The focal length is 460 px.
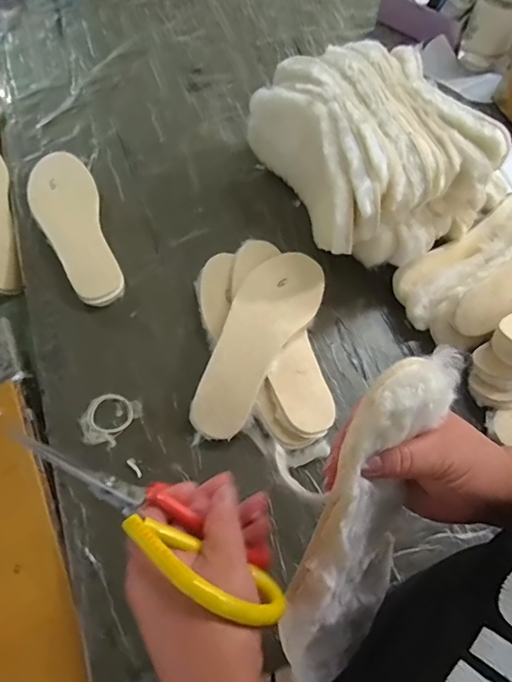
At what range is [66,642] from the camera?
1.549 ft

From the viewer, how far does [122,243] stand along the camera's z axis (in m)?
0.647

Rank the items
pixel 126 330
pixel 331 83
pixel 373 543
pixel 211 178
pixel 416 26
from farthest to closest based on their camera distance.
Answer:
pixel 416 26 > pixel 211 178 > pixel 126 330 > pixel 331 83 > pixel 373 543

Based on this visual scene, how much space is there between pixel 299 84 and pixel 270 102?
4.2 cm

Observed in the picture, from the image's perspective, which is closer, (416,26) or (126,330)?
(126,330)

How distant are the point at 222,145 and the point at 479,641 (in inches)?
28.01

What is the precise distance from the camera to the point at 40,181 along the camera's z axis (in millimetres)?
668

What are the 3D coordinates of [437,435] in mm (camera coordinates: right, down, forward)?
(116, 60, 291)

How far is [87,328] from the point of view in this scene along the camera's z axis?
1.963ft

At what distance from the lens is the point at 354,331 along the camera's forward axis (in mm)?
605

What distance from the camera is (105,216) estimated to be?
66.4 centimetres

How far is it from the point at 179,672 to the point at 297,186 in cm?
60.4

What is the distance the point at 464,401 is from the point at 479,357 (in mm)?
56

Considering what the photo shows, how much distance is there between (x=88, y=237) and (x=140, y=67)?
371mm

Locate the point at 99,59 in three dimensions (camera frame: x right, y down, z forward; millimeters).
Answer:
(-280, -505, 818)

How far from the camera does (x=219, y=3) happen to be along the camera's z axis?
87.1 centimetres

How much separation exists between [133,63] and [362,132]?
516 mm

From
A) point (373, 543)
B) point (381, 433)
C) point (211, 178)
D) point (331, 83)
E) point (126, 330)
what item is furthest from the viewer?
point (211, 178)

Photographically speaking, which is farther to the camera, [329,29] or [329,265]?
[329,29]

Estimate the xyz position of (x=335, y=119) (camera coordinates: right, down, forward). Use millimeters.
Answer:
(92, -255, 525)

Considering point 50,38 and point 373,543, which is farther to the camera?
point 50,38

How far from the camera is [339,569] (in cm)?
28.5

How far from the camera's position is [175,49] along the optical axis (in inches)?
32.51
